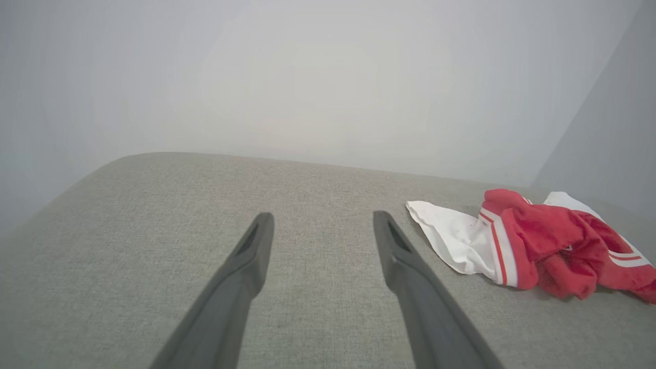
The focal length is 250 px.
Depth-wise, which is further back, the spot at (151, 340) or the spot at (208, 194)? The spot at (208, 194).
Point to the garment, then give the depth in millimetres. (533, 241), 252mm
What distance is the spot at (221, 253) from the camera at, in millimetres? 253mm.
